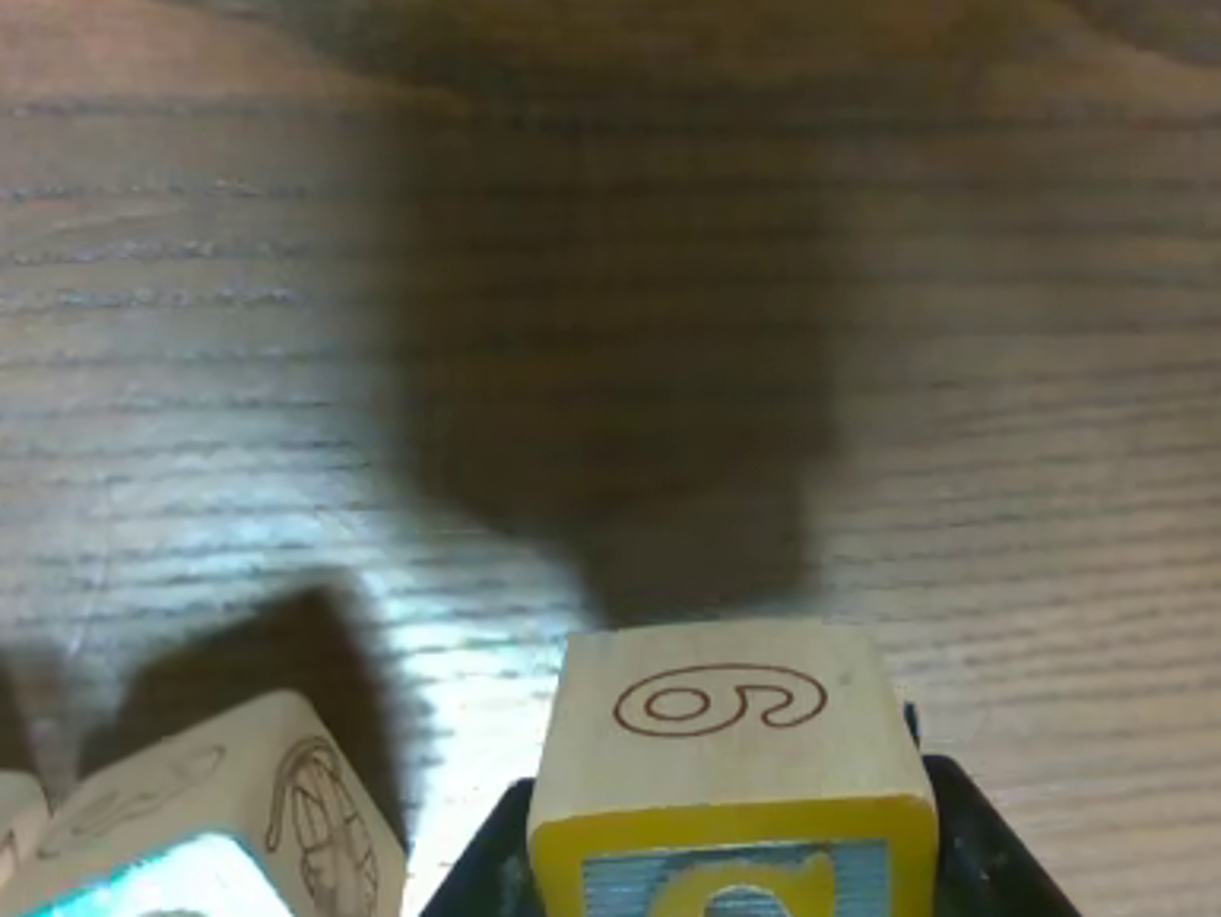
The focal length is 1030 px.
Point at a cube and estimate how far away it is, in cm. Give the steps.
Location: (731, 807)
Edge pixels: (531, 844), (937, 844)
Size in pixels = 937 - 531 = 406 px
True size ≈ 3.0 cm
Distance from the camera = focal length · true size / size in pixels = 1030 · 3.0 / 406 = 7.6 cm
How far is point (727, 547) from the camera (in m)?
0.126
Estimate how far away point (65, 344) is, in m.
0.108
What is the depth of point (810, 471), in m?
0.125
